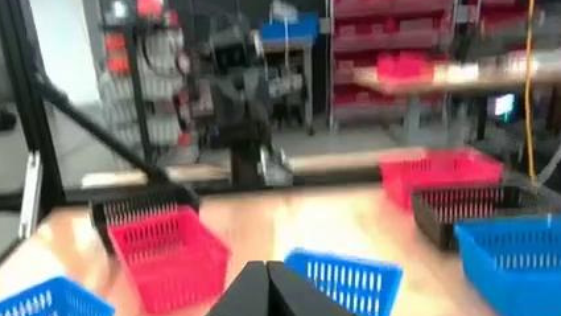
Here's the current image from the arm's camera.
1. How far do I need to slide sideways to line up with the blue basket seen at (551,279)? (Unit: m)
Just about 0.267 meters right.
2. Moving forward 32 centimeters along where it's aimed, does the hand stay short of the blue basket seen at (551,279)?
No.
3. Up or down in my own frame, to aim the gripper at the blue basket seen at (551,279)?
You'd move down.
